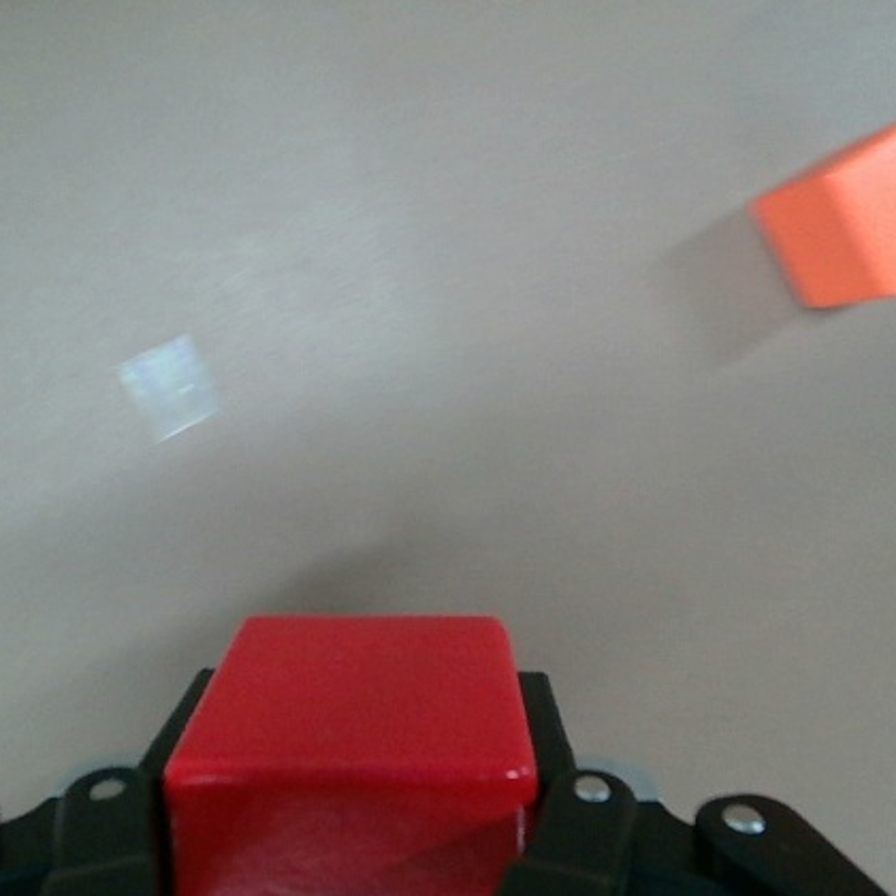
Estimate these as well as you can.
Query: In terms of actual size, which is smaller: the orange cube seen at x=892, y=210 or the small white scrap seen at x=167, y=382?
Result: small white scrap
Query: Direction in the image for moving the orange cube seen at x=892, y=210 to the small white scrap seen at x=167, y=382? Answer up or down.
Result: down
Query: Which way, left or right, should the red block seen at x=353, y=764 be dragged across the image to reach the orange cube seen at x=892, y=210?
Result: right
Query: The red block seen at x=353, y=764: which way does the small white scrap seen at x=167, y=382 have to move to get there, right or left?
Result: right
